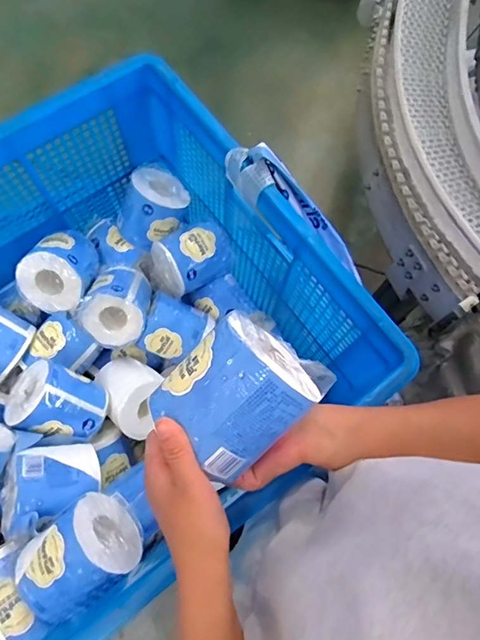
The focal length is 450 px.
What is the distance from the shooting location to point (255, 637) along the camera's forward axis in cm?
34.2

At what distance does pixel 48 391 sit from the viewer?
0.624m

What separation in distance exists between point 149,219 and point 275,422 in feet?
1.726

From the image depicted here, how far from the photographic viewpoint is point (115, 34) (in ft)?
5.413

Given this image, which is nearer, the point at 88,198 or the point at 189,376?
the point at 189,376

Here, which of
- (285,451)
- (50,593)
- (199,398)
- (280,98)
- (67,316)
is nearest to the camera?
(199,398)

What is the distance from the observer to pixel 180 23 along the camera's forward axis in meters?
1.706

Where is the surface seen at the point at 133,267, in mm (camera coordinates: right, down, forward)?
(-194, -97, 814)

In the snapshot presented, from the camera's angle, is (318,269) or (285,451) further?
(318,269)

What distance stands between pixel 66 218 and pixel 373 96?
657 millimetres

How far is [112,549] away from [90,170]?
0.553m

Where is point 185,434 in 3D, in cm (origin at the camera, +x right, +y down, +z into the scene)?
(-4.1, 8.7, 33.8)

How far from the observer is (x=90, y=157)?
696 mm

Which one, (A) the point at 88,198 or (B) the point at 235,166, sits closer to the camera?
(B) the point at 235,166

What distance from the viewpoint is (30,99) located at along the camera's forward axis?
1761 millimetres

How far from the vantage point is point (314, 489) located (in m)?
0.450

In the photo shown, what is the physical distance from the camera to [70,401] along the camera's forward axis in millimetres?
639

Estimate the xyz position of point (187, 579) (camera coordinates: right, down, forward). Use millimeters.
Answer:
(-38, 187, 321)

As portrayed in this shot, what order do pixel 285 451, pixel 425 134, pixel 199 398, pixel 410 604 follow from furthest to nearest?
pixel 425 134 → pixel 285 451 → pixel 199 398 → pixel 410 604

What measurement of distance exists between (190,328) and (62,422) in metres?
0.243

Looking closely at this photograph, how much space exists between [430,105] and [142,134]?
1.924 feet

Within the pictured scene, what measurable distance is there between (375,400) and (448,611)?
292mm

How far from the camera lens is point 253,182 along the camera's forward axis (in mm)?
568
